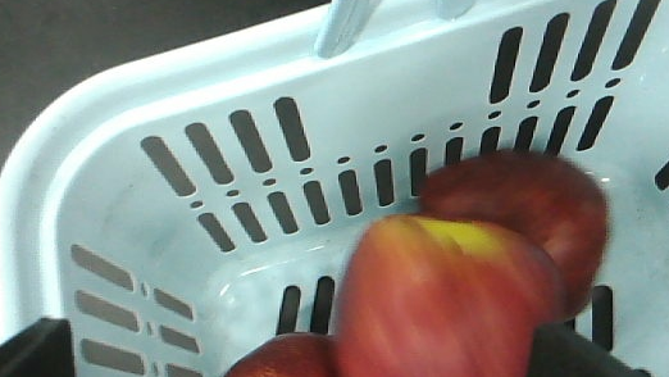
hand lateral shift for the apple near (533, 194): Right 0.09 m
